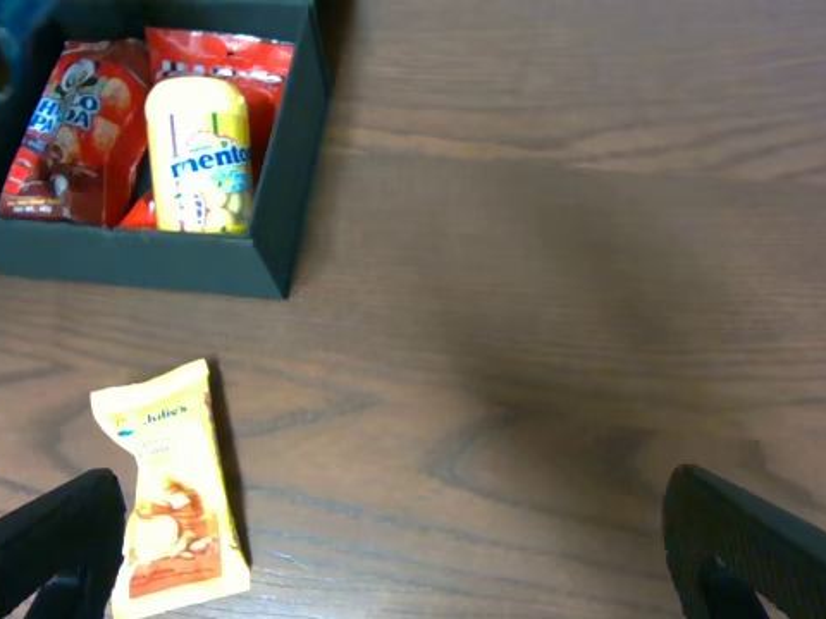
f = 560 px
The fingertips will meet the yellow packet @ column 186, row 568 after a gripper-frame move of 4.0 inches to the left, 6.6 inches down and 5.1 inches forward.
